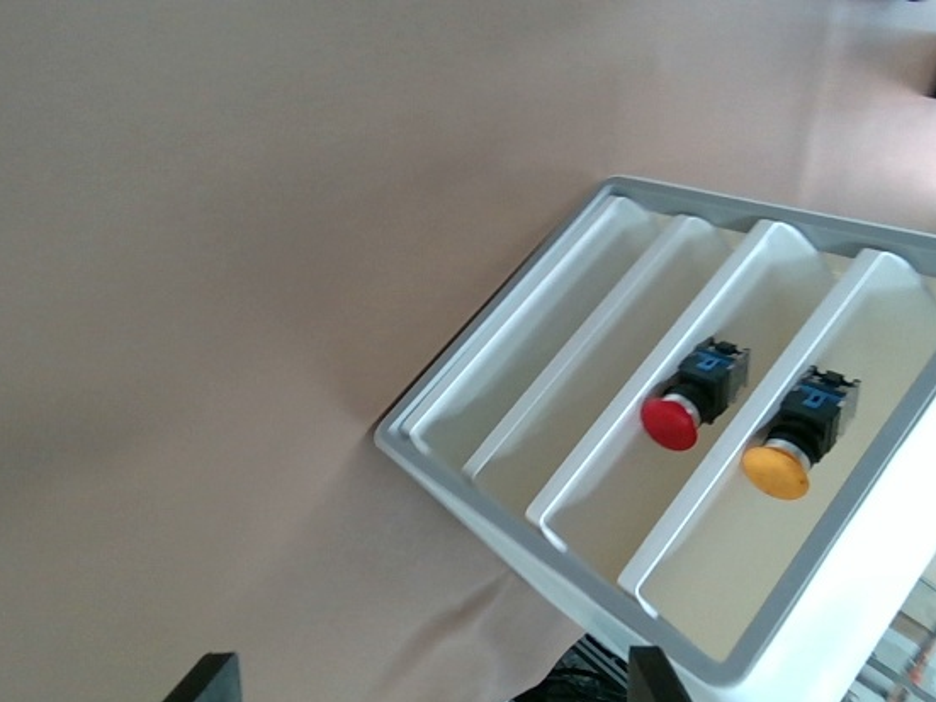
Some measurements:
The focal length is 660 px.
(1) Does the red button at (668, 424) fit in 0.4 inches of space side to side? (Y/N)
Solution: N
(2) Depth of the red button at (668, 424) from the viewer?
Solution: roughly 392 millimeters
